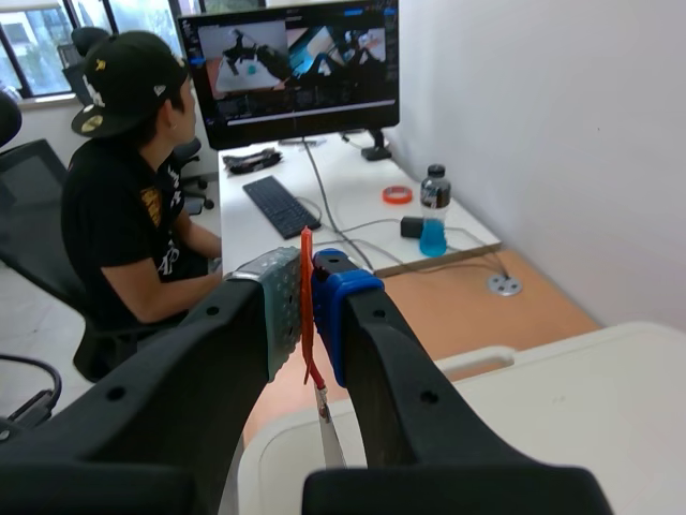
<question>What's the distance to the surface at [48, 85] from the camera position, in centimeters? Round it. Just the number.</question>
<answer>286</answer>
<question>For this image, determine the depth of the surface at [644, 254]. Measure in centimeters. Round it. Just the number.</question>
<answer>68</answer>
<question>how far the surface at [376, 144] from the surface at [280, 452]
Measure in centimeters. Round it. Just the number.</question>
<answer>132</answer>
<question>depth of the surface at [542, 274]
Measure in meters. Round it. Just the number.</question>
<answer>0.95</answer>
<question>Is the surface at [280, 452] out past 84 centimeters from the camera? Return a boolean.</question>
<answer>False</answer>
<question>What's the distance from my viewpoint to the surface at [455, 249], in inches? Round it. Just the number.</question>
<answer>41</answer>
